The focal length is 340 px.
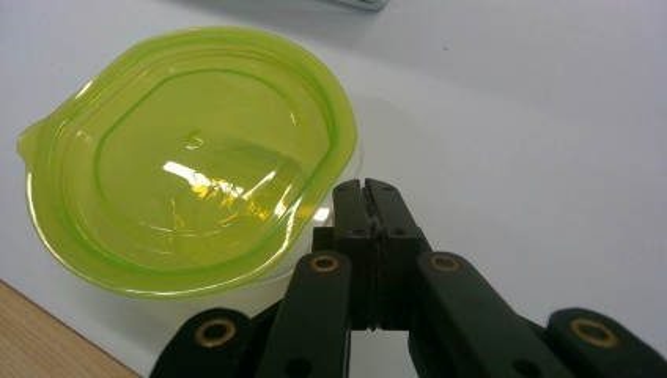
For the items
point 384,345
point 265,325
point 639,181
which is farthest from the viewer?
point 639,181

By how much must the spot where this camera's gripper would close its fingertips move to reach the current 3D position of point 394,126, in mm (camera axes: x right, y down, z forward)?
(25, -41, 80)

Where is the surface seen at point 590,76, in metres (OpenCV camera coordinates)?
(0.153, -0.066, 0.201)

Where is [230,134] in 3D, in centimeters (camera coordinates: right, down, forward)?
(-5.0, -2.7, 16.8)

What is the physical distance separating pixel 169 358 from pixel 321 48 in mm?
208

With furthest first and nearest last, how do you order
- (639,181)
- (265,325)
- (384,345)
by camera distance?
1. (639,181)
2. (384,345)
3. (265,325)

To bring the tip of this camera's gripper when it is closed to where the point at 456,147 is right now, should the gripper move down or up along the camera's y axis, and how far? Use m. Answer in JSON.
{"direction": "up", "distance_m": 0.029}

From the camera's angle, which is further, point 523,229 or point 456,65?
point 456,65

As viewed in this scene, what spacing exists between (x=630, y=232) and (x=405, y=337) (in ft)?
0.383

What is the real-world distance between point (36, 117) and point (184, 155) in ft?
0.395

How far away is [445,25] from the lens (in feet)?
0.740

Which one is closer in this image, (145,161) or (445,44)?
(145,161)

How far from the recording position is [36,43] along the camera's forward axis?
239mm

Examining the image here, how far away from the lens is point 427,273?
0.221 feet

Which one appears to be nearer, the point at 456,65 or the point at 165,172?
the point at 165,172

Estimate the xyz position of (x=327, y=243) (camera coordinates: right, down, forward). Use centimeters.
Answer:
(-0.1, 1.4, 8.5)

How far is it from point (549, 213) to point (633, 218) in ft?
0.125

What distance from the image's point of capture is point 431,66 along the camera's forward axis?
21.0 centimetres

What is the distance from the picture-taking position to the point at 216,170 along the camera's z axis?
0.531ft

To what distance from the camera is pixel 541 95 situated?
0.644 ft

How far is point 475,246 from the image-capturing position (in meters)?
0.160

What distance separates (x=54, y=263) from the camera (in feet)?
0.550

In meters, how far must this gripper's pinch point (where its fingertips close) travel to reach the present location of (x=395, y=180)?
0.070

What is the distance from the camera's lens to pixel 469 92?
0.200 meters

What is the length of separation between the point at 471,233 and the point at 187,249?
12.7 centimetres

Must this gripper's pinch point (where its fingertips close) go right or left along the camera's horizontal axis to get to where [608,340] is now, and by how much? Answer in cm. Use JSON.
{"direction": "right", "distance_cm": 3.4}

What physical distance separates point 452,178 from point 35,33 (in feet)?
0.986
